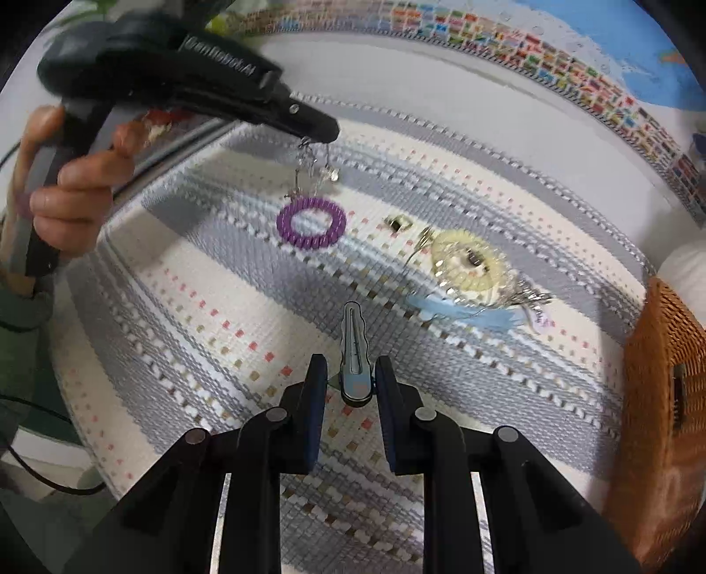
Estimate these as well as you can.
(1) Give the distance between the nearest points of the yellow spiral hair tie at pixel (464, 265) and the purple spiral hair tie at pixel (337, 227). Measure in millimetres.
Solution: 65
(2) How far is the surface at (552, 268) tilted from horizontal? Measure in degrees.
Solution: 0
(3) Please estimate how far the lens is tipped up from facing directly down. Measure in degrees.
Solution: 33
